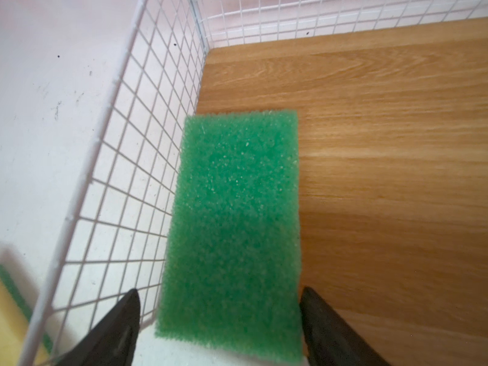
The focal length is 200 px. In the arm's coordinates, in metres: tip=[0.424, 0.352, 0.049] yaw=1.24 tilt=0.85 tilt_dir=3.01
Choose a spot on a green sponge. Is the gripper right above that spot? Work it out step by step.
Green sponge: pixel (229, 306)
Spot straight below the gripper: (221, 298)
Error right in the image: about 0.004 m
Error up in the image: about -0.003 m
Image right, in the arm's axes = (cos(yaw), sin(yaw)) = (cos(1.24), sin(1.24)) = (0.325, 0.946)
Image up, in the arm's axes = (-sin(yaw), cos(yaw)) = (-0.946, 0.325)
Move = error right * image right + error up * image up = 0.004 * (0.325, 0.946) + (-0.003) * (-0.946, 0.325) = (0.004, 0.003) m
New position = tip + move = (0.424, 0.352) + (0.004, 0.003) = (0.428, 0.355) m
Distance to move = sqrt(0.004^2 + 0.003^2) = 0.005 m
Lined up (within 0.02 m)? 0.005 < 0.02, so yes
